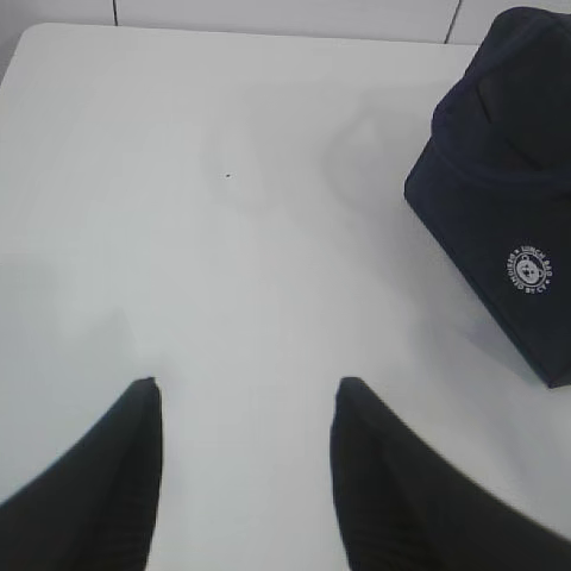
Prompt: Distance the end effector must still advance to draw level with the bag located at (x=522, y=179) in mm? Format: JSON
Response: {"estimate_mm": 241}

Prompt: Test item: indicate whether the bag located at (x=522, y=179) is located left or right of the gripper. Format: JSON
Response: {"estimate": "right"}

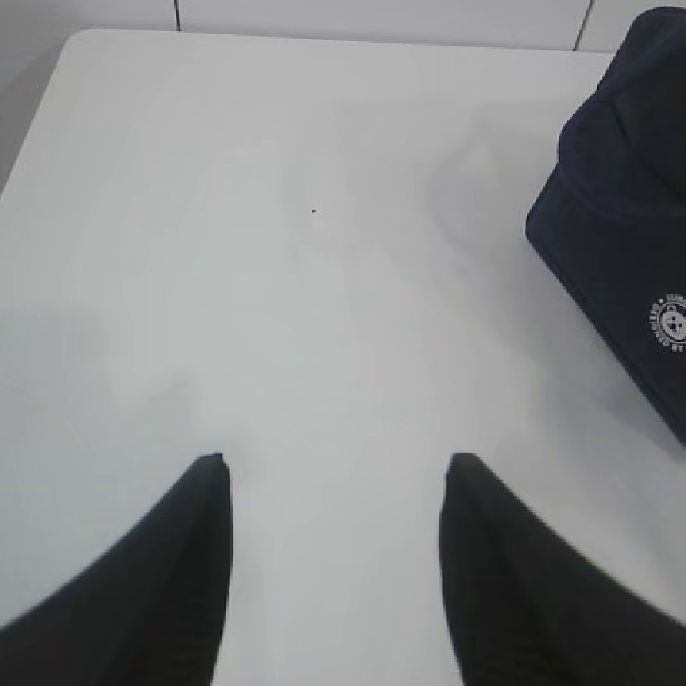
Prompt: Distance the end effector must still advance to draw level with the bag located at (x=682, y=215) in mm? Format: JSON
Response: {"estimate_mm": 237}

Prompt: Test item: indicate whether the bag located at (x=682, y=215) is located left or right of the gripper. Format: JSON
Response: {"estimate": "right"}

